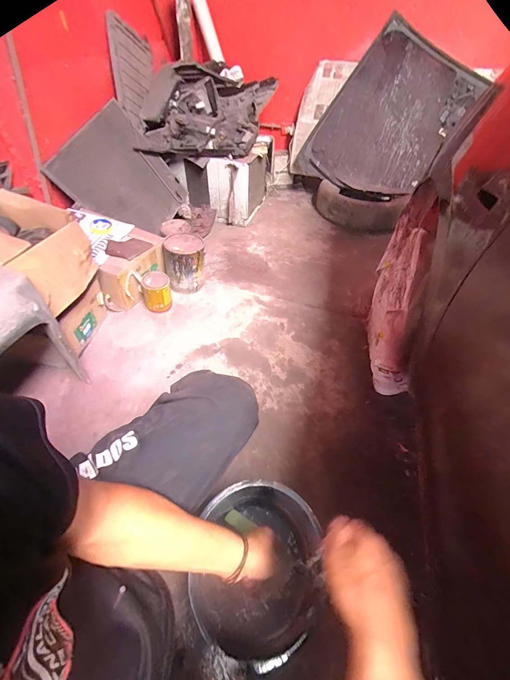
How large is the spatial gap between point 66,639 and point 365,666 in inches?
9.24

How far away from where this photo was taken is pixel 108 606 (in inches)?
12.87

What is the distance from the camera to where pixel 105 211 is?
4.234 feet

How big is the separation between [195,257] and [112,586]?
3.233 ft

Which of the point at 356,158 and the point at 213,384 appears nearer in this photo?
the point at 213,384

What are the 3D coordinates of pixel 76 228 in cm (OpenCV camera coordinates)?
(-48.2, -30.2, 79.8)

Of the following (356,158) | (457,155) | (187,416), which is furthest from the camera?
(356,158)

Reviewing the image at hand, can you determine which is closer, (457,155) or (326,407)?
(457,155)

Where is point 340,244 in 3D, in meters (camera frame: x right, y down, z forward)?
(0.467, -0.520, 1.606)

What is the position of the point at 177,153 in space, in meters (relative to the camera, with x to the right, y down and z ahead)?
(-0.348, -0.840, 1.324)

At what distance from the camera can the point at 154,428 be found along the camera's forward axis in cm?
42.4

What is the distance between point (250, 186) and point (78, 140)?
2.606 ft

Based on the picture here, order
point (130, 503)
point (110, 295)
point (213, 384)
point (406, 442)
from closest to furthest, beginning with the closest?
point (130, 503) → point (213, 384) → point (406, 442) → point (110, 295)

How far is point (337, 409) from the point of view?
1.01 metres

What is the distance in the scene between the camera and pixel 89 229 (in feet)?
3.65

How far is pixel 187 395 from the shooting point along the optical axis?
0.45 meters

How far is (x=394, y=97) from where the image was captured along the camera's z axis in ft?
4.45

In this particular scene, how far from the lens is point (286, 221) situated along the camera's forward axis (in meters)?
1.67

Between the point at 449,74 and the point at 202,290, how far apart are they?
141.7 centimetres

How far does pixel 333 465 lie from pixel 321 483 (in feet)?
0.23

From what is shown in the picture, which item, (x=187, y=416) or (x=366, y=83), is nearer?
(x=187, y=416)

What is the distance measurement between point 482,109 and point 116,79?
1.04 meters

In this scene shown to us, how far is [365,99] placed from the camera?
4.517ft
